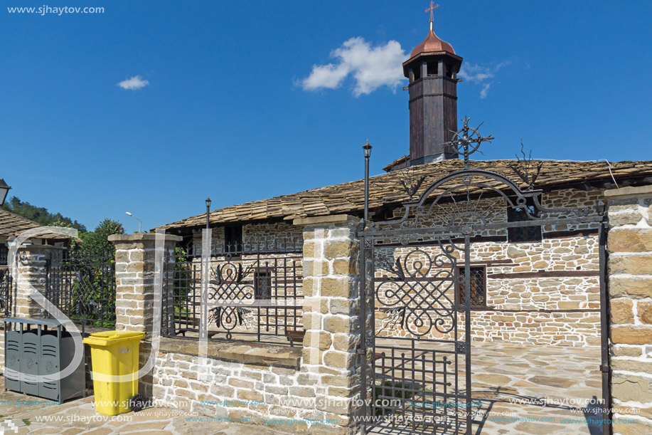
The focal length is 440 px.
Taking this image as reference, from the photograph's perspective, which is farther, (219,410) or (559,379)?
(559,379)

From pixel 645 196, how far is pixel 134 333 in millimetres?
5829

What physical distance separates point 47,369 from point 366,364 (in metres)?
4.71

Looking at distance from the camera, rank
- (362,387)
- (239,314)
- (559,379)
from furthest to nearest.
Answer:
(559,379)
(239,314)
(362,387)

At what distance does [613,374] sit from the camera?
3.42 meters

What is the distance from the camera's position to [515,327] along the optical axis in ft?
34.5

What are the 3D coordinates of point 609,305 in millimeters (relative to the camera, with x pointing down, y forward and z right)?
(710, 3535, 2285)

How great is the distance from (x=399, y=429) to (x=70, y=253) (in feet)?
19.6

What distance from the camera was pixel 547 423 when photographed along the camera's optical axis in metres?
4.93

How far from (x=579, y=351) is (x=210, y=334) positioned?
317 inches

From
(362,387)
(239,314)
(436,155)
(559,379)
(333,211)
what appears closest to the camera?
(362,387)

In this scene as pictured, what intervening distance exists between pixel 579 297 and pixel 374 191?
18.1 feet

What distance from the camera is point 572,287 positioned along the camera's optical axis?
33.1 ft

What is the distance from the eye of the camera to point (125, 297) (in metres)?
6.11

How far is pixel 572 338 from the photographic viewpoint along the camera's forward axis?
1006 cm

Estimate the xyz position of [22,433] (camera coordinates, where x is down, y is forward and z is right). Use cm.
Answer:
(243, 496, -343)

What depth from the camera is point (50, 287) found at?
304 inches

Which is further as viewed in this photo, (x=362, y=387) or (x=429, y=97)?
(x=429, y=97)

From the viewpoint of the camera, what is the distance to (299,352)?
482 cm

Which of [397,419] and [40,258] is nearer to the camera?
[397,419]

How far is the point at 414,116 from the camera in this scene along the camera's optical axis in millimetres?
15914

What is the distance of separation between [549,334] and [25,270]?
10.9 metres

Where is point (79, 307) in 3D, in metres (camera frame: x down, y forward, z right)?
(1.51, 7.40, -4.16)
